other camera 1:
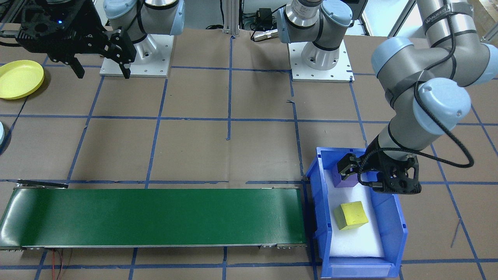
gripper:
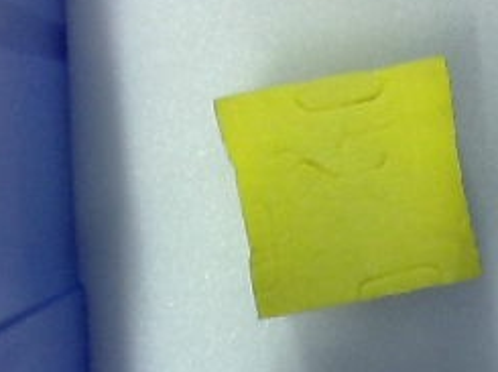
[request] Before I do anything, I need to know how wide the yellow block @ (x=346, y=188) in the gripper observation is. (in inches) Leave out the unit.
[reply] 2.3
